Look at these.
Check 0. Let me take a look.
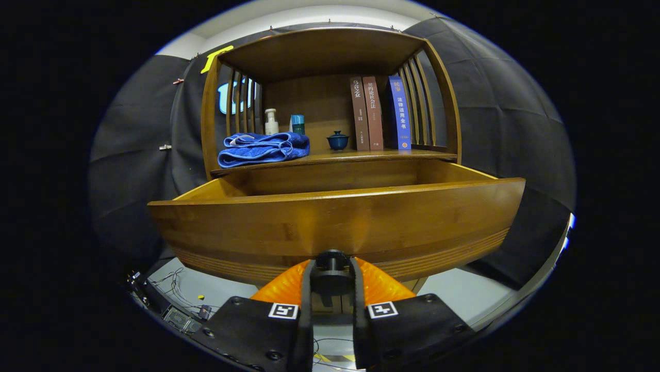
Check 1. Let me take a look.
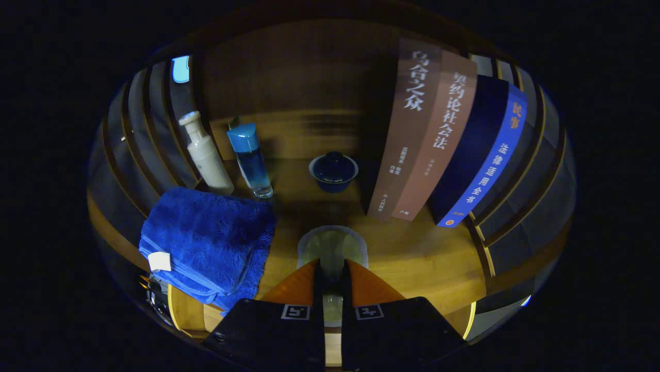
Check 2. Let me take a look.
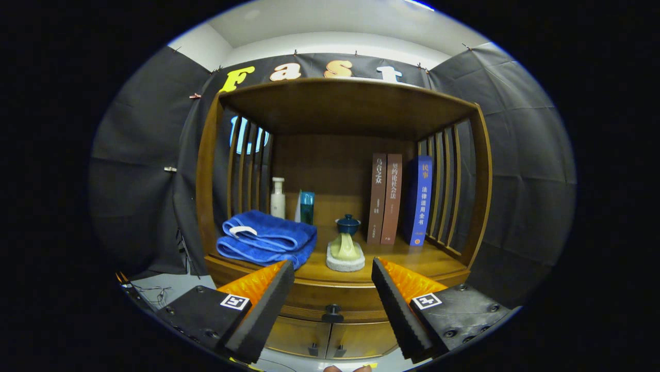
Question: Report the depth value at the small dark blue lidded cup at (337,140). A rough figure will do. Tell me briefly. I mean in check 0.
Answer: Approximately 495 millimeters.

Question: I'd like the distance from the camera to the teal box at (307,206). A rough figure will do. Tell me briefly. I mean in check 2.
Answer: Around 458 millimeters.

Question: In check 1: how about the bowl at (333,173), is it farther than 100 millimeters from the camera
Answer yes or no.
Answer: Yes

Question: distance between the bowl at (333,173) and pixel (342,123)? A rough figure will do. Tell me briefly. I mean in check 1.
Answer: Roughly 117 millimeters.

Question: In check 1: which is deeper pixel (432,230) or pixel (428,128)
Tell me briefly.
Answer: Pixel (432,230), I'd say.

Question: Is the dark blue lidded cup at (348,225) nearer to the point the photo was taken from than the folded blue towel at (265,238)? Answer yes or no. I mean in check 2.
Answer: No

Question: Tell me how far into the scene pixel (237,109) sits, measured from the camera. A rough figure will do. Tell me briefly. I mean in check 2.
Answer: Around 304 millimeters.

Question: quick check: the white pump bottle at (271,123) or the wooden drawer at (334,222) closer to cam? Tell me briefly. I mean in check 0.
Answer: The wooden drawer is closer.

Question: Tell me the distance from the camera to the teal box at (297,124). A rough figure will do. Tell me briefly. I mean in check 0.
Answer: I'd estimate 464 millimeters.

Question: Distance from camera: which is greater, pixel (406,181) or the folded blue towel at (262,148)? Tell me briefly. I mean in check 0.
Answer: Pixel (406,181) sits farther back.

